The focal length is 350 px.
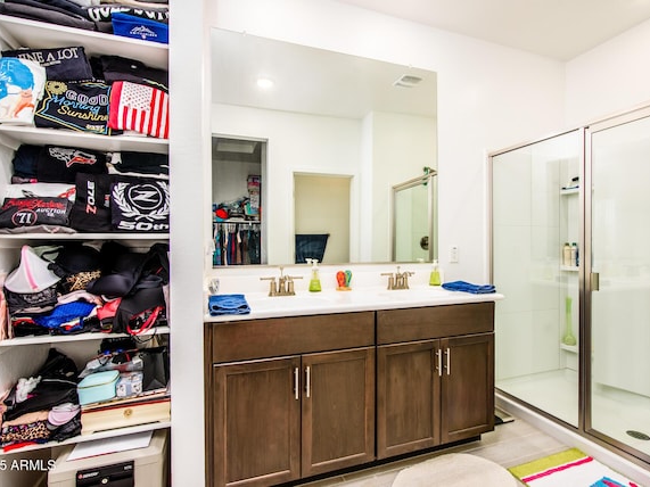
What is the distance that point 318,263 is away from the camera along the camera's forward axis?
2.26 metres

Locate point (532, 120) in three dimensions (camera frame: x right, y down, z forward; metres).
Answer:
(1.74, -1.03, 2.85)

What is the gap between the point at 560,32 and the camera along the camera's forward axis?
254 cm

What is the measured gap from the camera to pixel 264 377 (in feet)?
5.33

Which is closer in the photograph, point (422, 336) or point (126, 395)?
point (126, 395)

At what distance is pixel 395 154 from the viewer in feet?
8.03

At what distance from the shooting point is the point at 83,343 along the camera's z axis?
5.99ft

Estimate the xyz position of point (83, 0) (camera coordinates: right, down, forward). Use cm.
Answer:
(-104, -105, 156)

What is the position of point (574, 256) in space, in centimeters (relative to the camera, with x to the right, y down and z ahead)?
(175, 9, 238)

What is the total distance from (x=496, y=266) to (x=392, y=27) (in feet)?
6.32

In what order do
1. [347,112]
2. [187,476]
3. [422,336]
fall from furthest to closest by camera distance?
[347,112] > [422,336] > [187,476]

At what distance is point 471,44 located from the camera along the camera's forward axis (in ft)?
8.68

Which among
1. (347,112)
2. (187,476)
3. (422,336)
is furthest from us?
(347,112)

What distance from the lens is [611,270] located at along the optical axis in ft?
6.67

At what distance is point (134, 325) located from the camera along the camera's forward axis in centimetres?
152

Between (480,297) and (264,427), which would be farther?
(480,297)

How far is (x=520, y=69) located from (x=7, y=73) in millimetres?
3262

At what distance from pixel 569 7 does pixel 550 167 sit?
105 cm

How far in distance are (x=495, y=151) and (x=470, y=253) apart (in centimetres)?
80

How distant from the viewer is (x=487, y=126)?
8.84ft

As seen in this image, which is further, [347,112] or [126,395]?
[347,112]

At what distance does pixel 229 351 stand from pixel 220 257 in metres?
0.66

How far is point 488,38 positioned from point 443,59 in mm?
454
